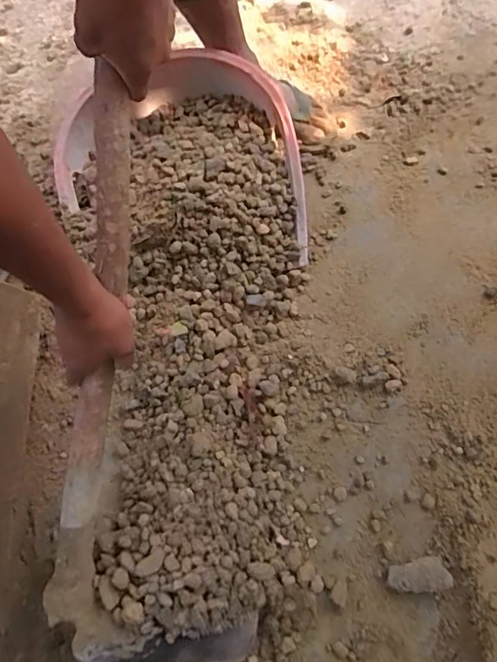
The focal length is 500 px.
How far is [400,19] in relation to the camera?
3.459 ft

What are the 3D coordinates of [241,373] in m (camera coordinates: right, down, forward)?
(-0.010, 0.066, 0.785)

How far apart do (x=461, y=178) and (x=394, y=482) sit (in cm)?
56.4

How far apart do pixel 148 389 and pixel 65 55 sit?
2.466 ft

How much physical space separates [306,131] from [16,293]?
0.582 m

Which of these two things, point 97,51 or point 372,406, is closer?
point 97,51

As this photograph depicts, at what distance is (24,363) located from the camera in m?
0.760

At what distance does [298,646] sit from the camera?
68.8 centimetres

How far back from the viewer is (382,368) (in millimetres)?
783

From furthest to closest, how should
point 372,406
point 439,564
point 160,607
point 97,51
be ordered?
point 372,406 → point 439,564 → point 160,607 → point 97,51

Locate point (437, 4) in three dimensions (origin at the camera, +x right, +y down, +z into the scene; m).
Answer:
(0.405, -0.700, 1.076)

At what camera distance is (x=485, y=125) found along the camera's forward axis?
0.963 m

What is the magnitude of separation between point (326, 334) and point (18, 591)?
0.592m

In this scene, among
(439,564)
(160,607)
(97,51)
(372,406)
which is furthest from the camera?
(372,406)

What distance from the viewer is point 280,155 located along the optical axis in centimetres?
89.1

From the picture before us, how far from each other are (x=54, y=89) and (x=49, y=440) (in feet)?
2.368

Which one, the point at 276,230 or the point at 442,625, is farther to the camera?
the point at 276,230

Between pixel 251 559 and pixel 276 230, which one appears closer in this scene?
pixel 251 559

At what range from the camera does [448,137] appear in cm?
95.9

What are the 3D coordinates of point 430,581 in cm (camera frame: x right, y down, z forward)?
(24.7, 34.1, 68.3)

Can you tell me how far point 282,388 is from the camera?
0.792 meters

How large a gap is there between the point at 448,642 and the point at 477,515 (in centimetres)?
16.8

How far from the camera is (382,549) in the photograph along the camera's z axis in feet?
2.364
